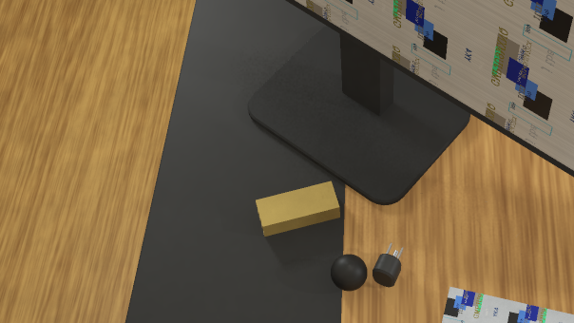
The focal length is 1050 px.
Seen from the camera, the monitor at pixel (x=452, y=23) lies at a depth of 95 centimetres.
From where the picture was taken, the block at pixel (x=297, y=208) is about 113 centimetres away.
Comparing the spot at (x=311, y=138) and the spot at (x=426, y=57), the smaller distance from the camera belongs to the spot at (x=426, y=57).
